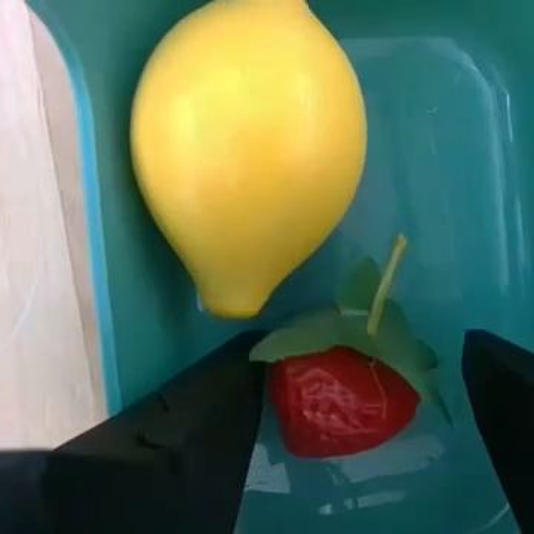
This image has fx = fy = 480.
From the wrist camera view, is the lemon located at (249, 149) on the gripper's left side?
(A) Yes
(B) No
(A)

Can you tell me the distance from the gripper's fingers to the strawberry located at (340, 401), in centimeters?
1.8 centimeters

